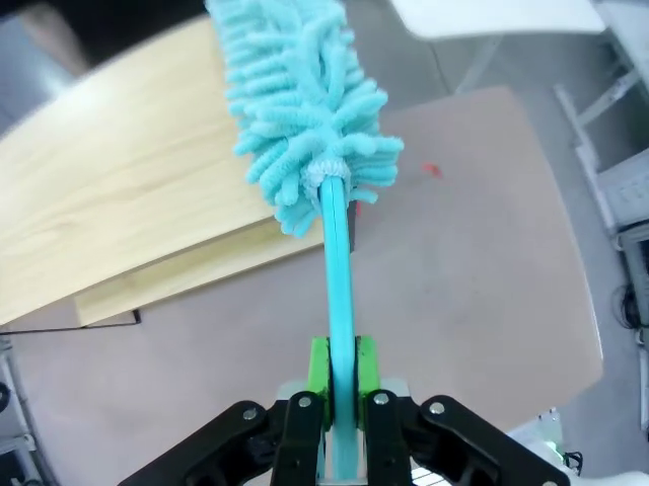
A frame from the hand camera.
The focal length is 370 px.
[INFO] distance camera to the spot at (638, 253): 122.0 centimeters
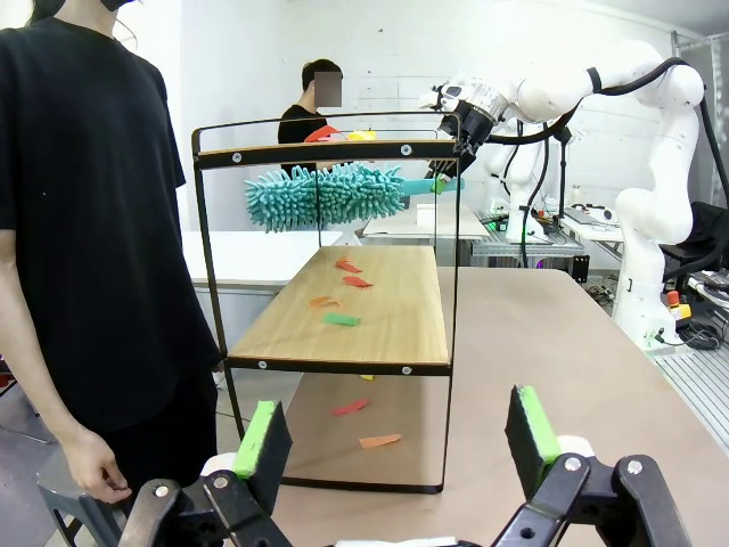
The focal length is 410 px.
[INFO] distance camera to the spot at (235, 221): 235.4 centimeters
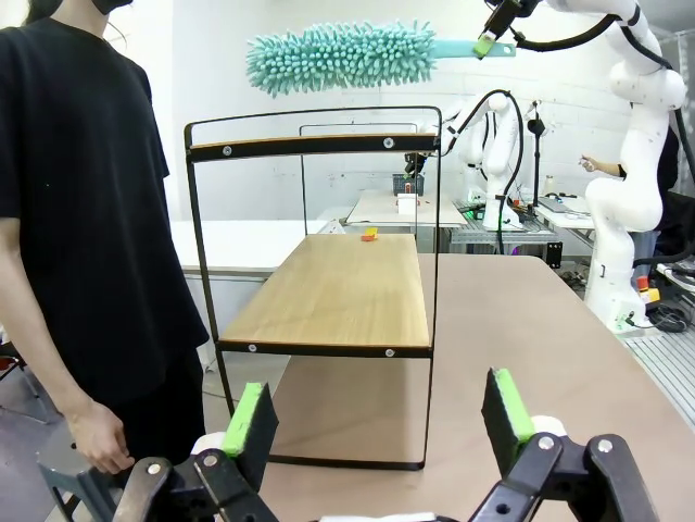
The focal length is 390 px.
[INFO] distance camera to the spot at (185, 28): 168.1 centimeters
